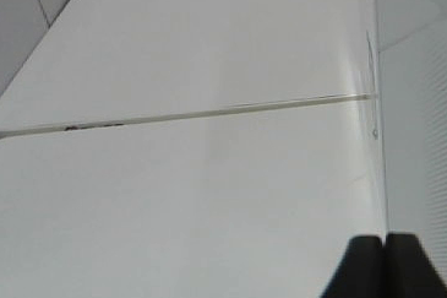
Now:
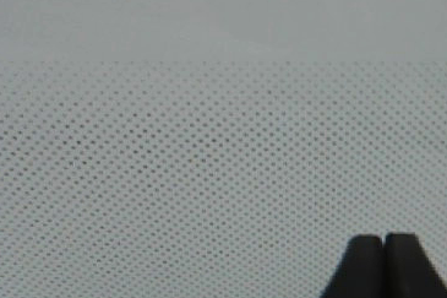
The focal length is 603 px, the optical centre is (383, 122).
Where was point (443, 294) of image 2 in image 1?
on the gripper
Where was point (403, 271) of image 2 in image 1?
on the gripper
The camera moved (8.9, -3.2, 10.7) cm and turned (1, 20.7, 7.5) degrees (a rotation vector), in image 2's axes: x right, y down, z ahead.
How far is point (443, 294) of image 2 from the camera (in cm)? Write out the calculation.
In image 1: it moves with the camera, so can't triangulate
Depth by eye ≈ 9.3 cm
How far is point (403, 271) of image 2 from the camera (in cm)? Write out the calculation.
In image 1: it moves with the camera, so can't triangulate
Depth by eye ≈ 9.9 cm
